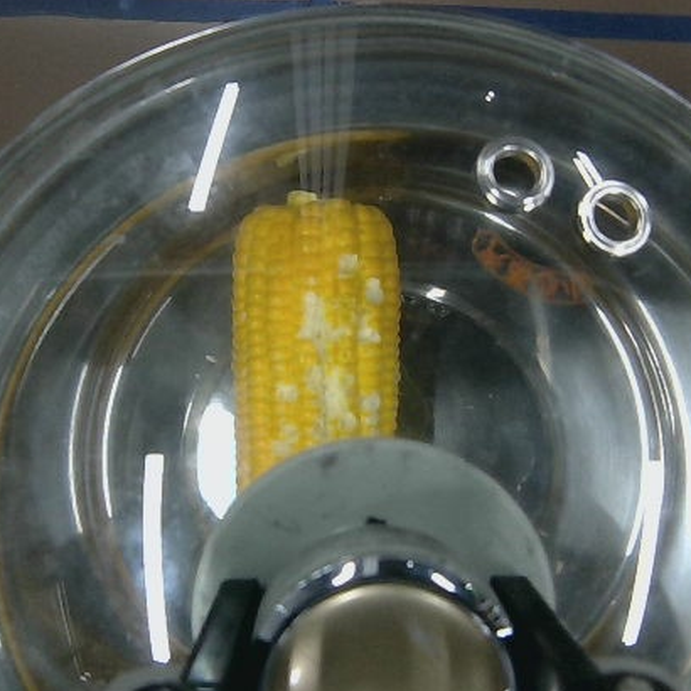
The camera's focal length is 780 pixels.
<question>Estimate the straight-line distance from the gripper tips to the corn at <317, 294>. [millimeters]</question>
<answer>94 millimeters</answer>
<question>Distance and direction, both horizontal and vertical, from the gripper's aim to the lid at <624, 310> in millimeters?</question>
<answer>right 82 millimeters, up 56 millimeters</answer>
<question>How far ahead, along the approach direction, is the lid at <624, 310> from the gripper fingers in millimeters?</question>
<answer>85 millimeters</answer>
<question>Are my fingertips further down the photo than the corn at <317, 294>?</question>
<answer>yes</answer>
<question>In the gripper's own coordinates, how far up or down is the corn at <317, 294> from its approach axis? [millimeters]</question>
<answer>up 62 millimeters</answer>
